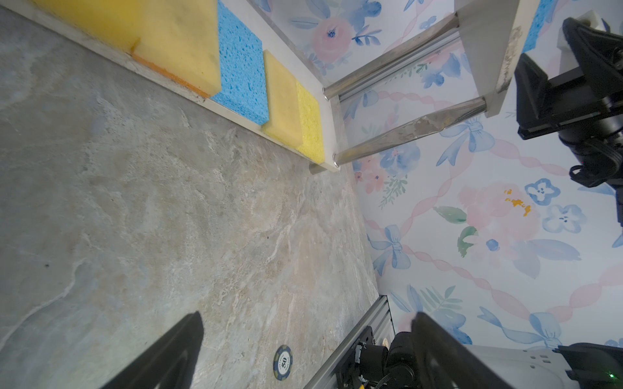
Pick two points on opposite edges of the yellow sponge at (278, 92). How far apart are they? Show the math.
Physical size ≈ 12.3 cm
Edges: (275, 58), (283, 143)
Size in the image = sqrt((283 - 275)^2 + (143 - 58)^2) = 85 px
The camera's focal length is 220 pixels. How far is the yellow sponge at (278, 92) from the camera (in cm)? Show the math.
Depth = focal length * physical size / size in the image = 220 * 12.3 / 85 = 31.8 cm
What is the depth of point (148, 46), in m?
0.173
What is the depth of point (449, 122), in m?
0.372
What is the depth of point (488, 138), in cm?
63.2
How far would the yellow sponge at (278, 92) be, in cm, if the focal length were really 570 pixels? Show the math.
Depth = focal length * physical size / size in the image = 570 * 12.3 / 85 = 82.5 cm
